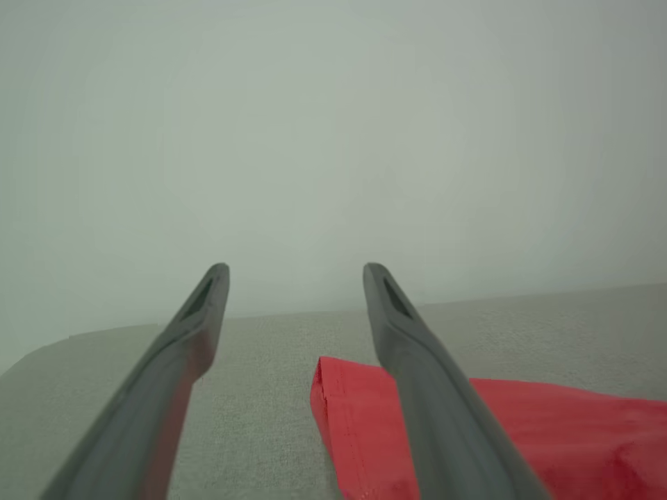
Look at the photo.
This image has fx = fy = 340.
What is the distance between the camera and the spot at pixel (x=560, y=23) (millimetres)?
515
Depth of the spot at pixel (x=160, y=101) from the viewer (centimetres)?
43.7
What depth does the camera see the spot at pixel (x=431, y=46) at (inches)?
19.2
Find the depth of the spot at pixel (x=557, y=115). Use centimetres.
55.6
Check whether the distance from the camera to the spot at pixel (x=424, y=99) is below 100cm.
yes
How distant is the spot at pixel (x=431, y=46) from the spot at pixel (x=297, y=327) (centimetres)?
43.1
